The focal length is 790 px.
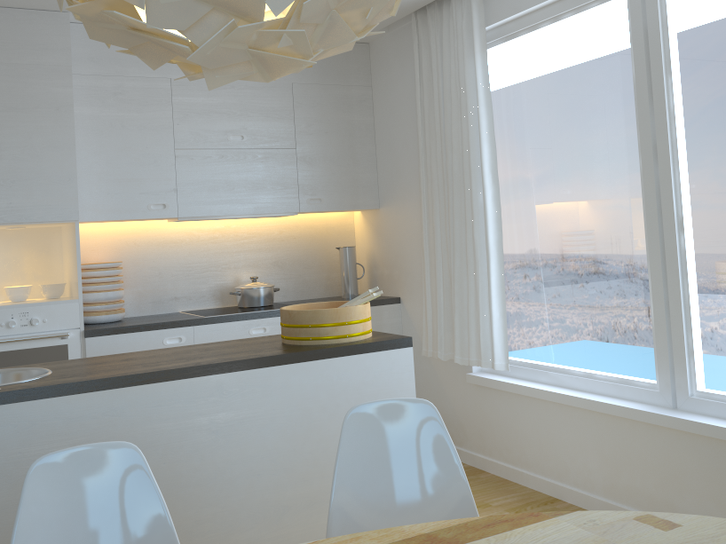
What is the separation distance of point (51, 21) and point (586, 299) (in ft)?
10.4

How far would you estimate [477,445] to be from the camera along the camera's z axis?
4.61 metres

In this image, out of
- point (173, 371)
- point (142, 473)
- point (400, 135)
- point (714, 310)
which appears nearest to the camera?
point (142, 473)

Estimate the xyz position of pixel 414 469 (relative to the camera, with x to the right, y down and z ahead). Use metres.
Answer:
(0.14, 0.54, 2.22)

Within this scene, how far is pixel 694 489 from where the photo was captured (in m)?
3.29

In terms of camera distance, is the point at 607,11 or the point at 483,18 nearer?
the point at 607,11

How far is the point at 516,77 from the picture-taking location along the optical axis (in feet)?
13.6

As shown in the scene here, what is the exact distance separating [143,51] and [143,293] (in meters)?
4.13

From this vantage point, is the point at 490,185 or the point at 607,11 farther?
the point at 490,185

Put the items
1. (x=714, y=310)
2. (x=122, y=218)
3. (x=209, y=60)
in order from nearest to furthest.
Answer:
(x=209, y=60), (x=714, y=310), (x=122, y=218)

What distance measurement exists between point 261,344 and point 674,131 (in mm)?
1942

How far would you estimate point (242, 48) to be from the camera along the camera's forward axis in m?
1.01

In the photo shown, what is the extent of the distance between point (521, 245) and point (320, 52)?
10.7 ft

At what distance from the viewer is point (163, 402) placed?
2.70m

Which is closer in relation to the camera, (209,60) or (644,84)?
(209,60)

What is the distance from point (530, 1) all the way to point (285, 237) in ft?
7.87

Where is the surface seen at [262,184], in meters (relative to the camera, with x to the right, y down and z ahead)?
(-0.64, -0.56, 4.98)

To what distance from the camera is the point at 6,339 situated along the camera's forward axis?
4.11 meters

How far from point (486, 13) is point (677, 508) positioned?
2.60 m

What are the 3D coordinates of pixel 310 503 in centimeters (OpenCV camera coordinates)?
(-19, 85, 297)

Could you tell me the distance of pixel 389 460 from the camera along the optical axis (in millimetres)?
2215

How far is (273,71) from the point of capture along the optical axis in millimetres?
1073

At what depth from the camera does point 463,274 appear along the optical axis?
4.41 m
